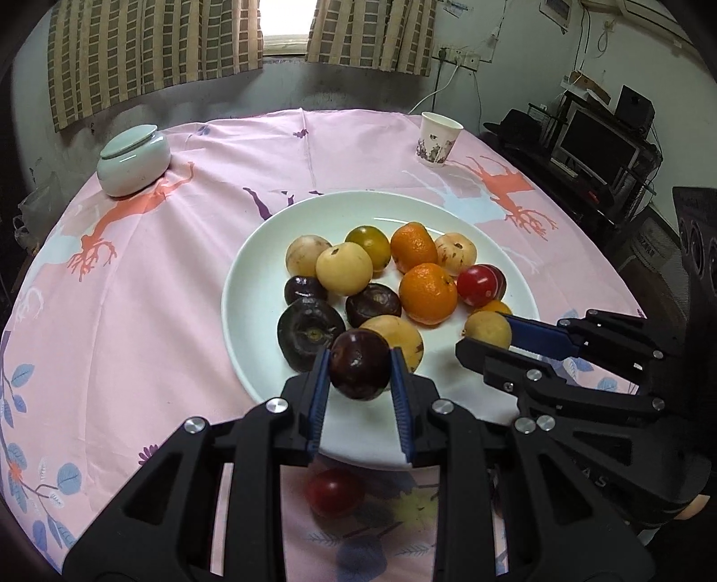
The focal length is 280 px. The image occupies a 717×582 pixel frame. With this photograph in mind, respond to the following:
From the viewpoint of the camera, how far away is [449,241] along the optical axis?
241 millimetres

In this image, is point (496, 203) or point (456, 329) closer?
point (456, 329)

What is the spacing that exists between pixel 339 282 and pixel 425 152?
13.29 inches

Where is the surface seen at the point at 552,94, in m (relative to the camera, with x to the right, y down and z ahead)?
(1.043, -1.025, 0.930)

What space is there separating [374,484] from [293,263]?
0.169 metres

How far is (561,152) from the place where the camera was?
109.8 centimetres

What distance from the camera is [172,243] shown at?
0.804 ft

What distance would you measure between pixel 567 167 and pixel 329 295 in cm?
123.6

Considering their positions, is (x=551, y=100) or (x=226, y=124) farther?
(x=551, y=100)

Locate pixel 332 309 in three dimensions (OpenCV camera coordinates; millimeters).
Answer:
(-17, 16, 179)

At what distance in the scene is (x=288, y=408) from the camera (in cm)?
7.6

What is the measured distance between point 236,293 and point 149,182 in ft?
1.039

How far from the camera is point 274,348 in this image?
0.184 metres

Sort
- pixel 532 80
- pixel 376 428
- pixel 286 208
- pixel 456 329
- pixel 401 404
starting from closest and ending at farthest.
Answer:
pixel 401 404
pixel 376 428
pixel 456 329
pixel 286 208
pixel 532 80

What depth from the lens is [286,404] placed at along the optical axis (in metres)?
0.078

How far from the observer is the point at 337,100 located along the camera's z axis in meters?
0.922

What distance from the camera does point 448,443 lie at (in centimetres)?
6.3
